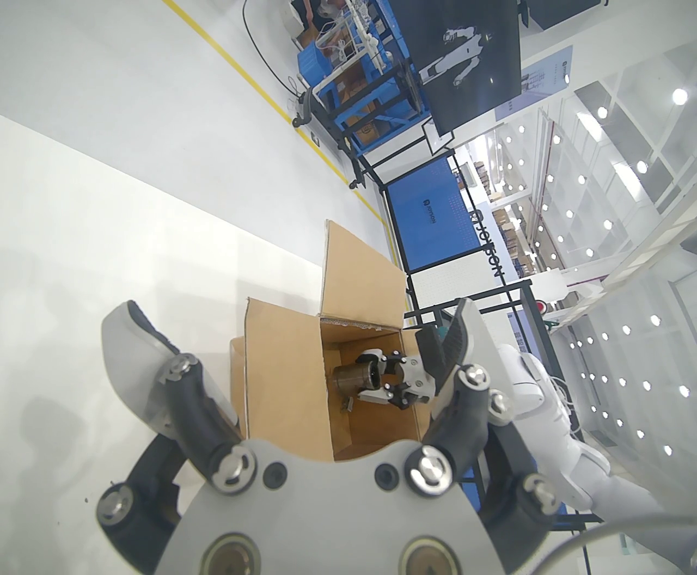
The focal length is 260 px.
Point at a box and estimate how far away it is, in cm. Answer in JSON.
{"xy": [286, 402], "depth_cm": 21.5}
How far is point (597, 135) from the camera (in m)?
3.20
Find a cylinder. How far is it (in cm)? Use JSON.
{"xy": [354, 378], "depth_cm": 43.8}
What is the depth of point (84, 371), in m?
0.23
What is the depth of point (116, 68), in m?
0.94
